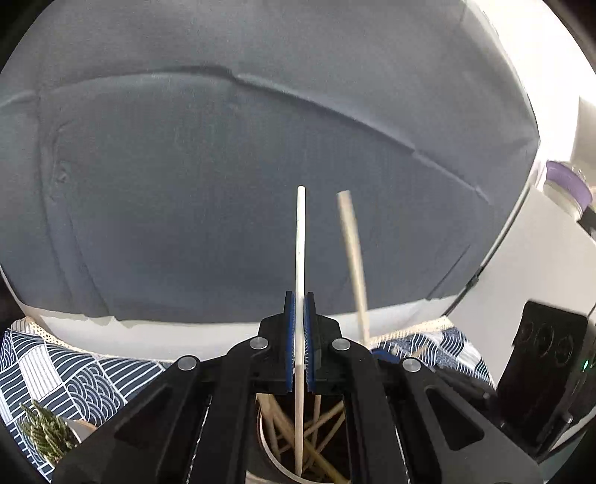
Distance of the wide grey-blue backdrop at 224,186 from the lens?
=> Roughly 19.0 centimetres.
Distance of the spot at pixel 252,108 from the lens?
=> Roughly 15.6 centimetres.
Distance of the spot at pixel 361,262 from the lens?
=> Roughly 32.5 centimetres.
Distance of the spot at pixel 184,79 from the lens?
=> Roughly 12.3 centimetres.
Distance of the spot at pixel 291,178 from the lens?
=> Roughly 20.7 centimetres.
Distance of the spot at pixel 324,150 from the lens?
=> Roughly 19.9 centimetres.
